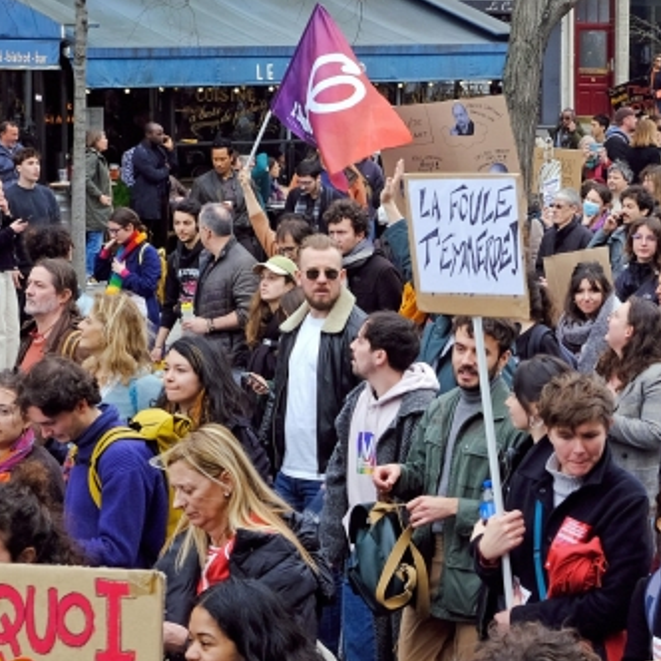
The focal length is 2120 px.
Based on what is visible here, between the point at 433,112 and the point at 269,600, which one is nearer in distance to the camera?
the point at 269,600

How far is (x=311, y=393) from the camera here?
887 cm

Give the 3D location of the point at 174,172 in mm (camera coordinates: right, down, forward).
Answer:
(-1960, -1982, 26753)

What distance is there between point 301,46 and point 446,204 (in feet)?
22.8

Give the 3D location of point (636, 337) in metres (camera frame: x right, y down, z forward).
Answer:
(1.21, 0.03, 8.38)

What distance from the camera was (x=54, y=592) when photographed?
3644 mm

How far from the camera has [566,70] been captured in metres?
43.5

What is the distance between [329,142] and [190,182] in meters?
14.2

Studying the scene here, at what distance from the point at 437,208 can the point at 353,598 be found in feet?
5.45

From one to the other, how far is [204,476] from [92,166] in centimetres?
1475

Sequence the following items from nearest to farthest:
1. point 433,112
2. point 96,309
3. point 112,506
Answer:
point 112,506, point 96,309, point 433,112

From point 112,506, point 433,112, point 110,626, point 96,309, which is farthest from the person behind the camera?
point 433,112

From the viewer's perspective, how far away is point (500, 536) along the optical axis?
21.2ft

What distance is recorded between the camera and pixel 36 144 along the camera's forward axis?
2574 centimetres

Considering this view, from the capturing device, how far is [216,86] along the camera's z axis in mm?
26357

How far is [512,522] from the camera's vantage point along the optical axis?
646cm

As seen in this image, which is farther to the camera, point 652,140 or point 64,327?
point 652,140

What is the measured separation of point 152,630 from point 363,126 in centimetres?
966

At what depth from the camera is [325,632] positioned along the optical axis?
28.3 ft

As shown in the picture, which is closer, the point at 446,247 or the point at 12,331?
the point at 446,247

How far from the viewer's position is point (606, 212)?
15910mm

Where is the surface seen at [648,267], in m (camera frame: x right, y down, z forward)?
(1.70, -0.34, 11.37)

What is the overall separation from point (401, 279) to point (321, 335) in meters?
2.09
